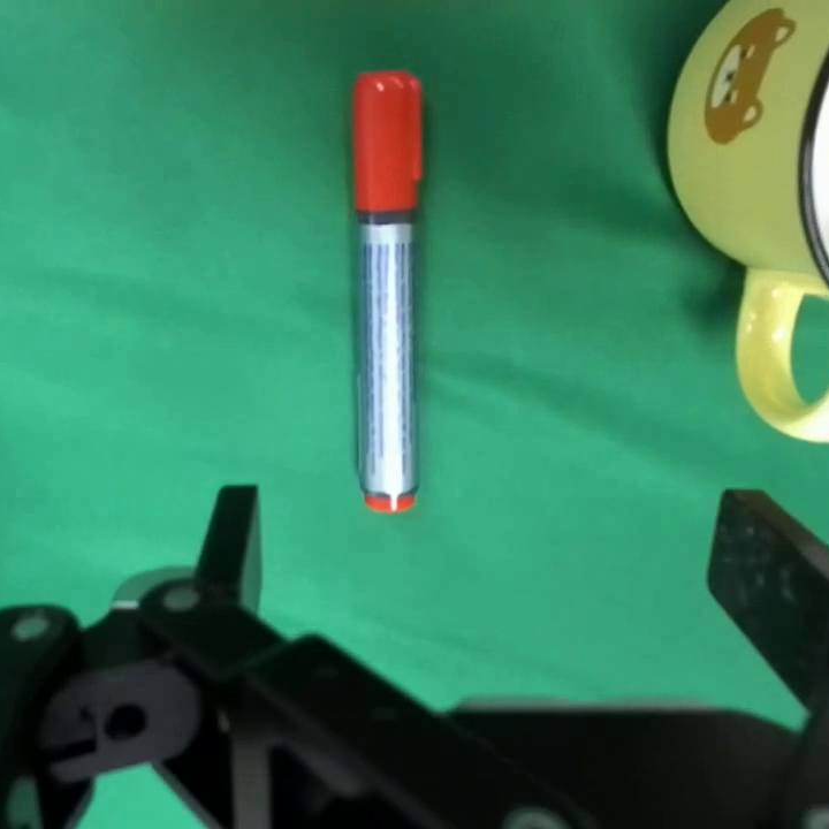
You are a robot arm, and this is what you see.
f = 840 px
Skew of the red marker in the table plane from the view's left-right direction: 89 deg
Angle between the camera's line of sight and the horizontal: 69 deg
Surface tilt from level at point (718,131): 89 deg
